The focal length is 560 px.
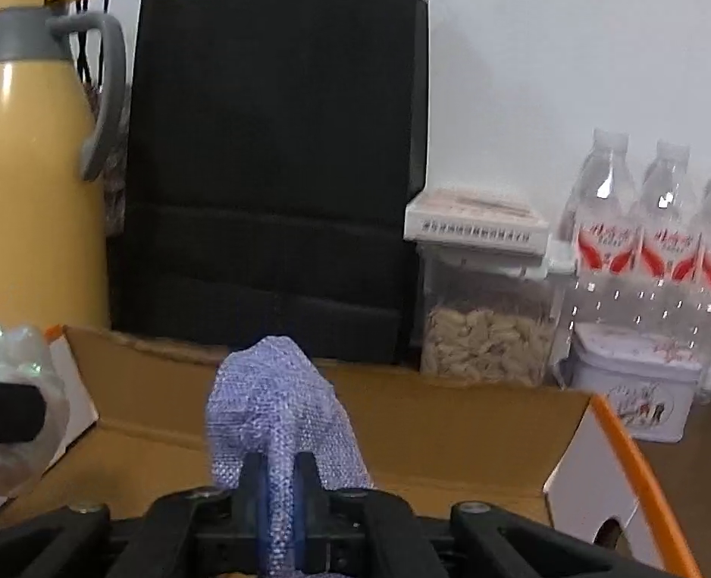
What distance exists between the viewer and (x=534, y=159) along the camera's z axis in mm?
496

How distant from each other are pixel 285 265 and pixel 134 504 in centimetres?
23.3

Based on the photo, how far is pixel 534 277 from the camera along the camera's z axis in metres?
0.378

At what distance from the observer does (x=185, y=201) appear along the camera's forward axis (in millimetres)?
465

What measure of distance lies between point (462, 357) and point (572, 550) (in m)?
0.345

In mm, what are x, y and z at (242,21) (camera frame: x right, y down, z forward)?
(-86, -222, 421)

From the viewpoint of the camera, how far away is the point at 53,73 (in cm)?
34.9

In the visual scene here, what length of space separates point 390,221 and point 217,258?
151 mm

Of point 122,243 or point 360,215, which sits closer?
point 360,215

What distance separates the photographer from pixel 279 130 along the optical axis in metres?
0.431

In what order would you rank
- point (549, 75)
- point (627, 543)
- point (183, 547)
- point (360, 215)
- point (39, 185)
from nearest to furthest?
point (183, 547)
point (627, 543)
point (39, 185)
point (360, 215)
point (549, 75)

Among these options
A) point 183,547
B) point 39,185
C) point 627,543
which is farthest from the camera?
point 39,185

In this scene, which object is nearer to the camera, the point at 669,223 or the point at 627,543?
the point at 627,543

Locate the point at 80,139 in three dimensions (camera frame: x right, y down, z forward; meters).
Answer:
(-0.196, -0.113, 0.366)

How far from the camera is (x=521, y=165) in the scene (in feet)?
1.640

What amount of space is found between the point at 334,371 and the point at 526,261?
6.27 inches

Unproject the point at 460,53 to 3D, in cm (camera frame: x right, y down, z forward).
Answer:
(10.2, -21.8, 48.7)

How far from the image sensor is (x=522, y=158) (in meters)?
0.498

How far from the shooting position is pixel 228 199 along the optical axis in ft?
1.490

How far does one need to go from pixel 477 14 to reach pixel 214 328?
375 millimetres

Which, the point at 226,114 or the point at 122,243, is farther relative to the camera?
the point at 122,243

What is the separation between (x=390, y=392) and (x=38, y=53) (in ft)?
1.115

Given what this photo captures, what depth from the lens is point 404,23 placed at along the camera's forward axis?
0.377 m
